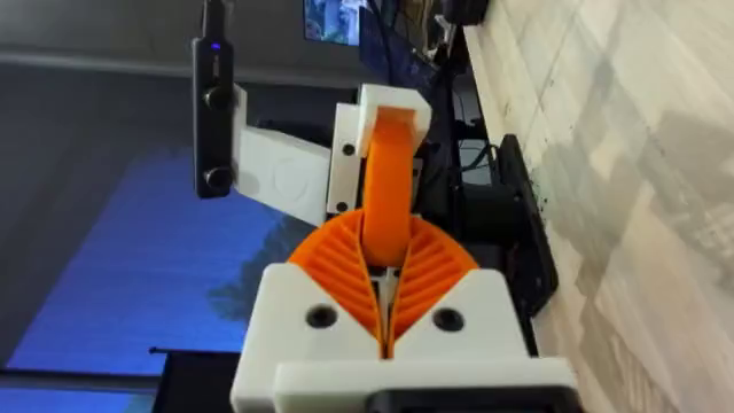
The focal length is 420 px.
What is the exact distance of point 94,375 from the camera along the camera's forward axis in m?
2.22

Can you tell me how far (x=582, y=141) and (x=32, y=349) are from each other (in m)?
2.87

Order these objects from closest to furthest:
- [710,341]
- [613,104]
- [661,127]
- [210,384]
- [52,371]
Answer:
[710,341] < [661,127] < [613,104] < [210,384] < [52,371]

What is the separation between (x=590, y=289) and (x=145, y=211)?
2.75m

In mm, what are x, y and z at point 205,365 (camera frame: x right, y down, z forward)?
(-725, 721, 1830)

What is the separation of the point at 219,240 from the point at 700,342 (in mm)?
2588

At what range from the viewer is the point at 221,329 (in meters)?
2.36

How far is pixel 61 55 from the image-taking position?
10.497ft

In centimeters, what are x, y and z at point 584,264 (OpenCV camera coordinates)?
(16.3, 4.9, 32.2)

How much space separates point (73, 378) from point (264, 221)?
4.188 feet

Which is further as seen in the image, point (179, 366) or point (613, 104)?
point (179, 366)

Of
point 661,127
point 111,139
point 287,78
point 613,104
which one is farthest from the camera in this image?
point 287,78

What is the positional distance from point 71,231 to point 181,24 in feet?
5.50

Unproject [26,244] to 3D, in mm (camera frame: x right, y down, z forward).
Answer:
(-2016, 260, 2446)

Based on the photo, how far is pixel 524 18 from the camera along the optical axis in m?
0.47

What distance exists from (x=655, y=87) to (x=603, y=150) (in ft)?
0.20

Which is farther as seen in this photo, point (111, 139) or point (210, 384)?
point (111, 139)

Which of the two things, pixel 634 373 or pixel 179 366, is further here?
pixel 179 366

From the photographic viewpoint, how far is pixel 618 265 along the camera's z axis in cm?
27.9

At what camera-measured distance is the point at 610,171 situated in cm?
29.4

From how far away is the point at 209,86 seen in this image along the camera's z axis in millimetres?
321

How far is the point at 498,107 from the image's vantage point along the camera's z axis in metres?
0.55

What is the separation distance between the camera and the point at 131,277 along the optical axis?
95.02 inches
